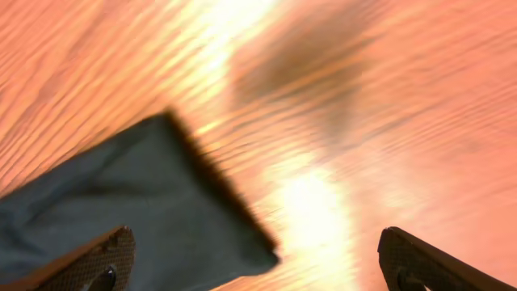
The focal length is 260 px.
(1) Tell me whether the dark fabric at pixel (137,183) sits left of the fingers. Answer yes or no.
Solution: Yes
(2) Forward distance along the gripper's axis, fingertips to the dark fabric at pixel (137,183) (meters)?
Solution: 0.144 m
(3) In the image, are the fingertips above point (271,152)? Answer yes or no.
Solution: No
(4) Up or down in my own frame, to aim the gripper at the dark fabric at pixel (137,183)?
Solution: Down
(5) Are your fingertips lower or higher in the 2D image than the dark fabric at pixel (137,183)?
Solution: Lower
